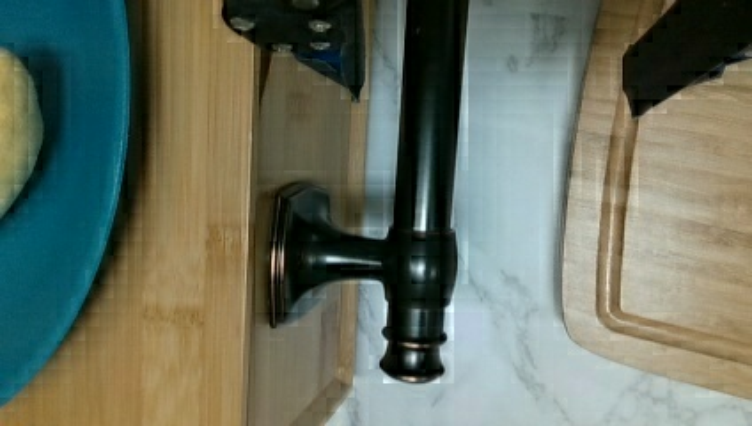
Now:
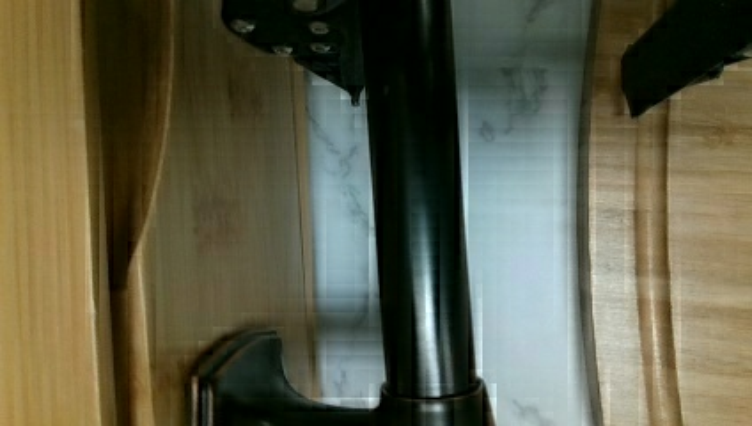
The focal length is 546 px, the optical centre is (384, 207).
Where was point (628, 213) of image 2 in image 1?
[606, 137]
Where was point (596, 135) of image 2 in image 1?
[592, 75]
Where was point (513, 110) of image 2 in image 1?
[535, 47]
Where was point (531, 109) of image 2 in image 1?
[549, 48]
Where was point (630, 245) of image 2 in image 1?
[604, 162]
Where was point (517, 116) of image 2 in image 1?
[537, 53]
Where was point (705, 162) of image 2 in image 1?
[671, 104]
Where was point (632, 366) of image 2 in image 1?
[589, 250]
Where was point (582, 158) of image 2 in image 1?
[581, 91]
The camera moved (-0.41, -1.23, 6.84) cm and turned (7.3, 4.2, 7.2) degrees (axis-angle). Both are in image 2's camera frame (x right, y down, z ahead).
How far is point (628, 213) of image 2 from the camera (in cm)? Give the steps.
Same point in image 1: (606, 137)
Lens distortion: small
Without the rotation = (606, 137) rotated by (-7.3, -4.2, -7.2) degrees = (553, 184)
Shift in x = 553 − 628 = -75 px
Pixels from centre = 553 − 384 = 169 px
Depth = (focal length × move right − pixels from centre × move ahead) ÷ shift = (546 × (-0.41) − 169 × 6.84) ÷ (-75) = (-223.86 − 1155.96) ÷ (-75) = -1379.82 ÷ (-75) = 18.4 cm
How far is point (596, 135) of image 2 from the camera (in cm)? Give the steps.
Same point in image 1: (592, 75)
Lens distortion: small
Without the rotation = (592, 75) rotated by (-7.3, -4.2, -7.2) degrees = (530, 128)
Shift in x = 530 − 596 = -66 px
Pixels from centre = 530 − 384 = 146 px
Depth = (focal length × move right − pixels from centre × move ahead) ÷ shift = (546 × (-0.41) − 146 × 6.84) ÷ (-66) = (-223.86 − 998.64) ÷ (-66) = -1222.5 ÷ (-66) = 18.5 cm
